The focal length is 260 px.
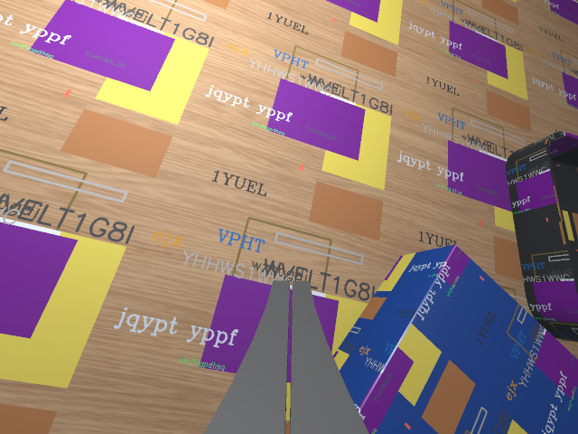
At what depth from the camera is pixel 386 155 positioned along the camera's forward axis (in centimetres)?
31.2

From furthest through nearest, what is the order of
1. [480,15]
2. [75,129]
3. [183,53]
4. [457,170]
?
[480,15]
[457,170]
[183,53]
[75,129]

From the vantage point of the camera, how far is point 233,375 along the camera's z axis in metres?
0.213

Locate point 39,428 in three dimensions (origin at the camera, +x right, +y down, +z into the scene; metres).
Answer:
(-0.170, 0.143, 0.177)

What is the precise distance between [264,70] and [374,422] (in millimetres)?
341

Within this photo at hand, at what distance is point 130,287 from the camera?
0.212 m

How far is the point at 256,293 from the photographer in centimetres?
23.4

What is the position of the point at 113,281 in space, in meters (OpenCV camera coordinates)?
(-0.142, 0.052, 0.210)

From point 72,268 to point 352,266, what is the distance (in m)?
0.243

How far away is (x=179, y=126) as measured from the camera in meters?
0.260

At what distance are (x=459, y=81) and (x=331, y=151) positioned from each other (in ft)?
0.826

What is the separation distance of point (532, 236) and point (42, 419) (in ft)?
1.605

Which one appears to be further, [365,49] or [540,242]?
[365,49]

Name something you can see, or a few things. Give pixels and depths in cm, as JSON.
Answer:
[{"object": "box", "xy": [454, 356], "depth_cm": 18.5}]

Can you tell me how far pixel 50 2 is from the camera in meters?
0.263

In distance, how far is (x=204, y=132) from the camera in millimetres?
265

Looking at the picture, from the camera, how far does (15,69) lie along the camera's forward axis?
9.35 inches

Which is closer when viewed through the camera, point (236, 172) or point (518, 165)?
point (236, 172)
